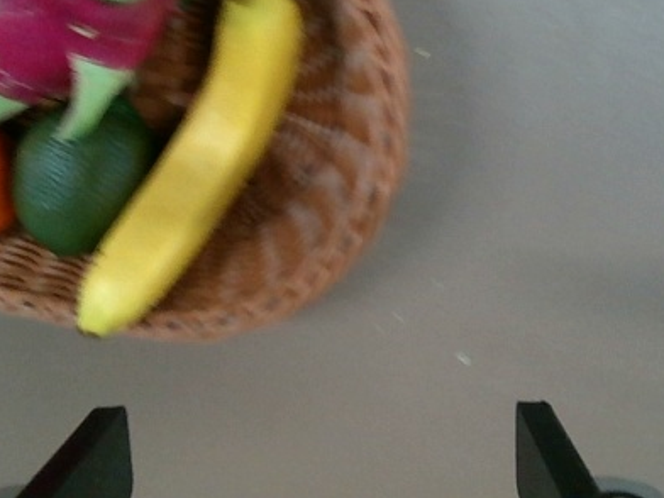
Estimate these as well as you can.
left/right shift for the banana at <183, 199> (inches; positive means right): -2.9
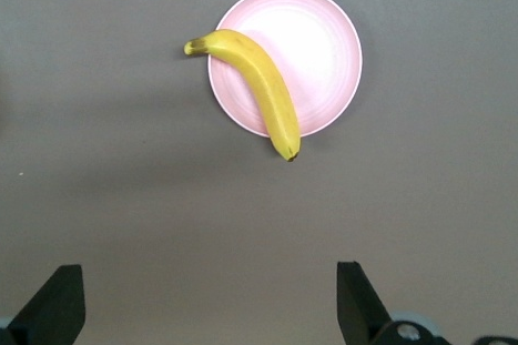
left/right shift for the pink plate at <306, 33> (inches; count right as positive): 4.0
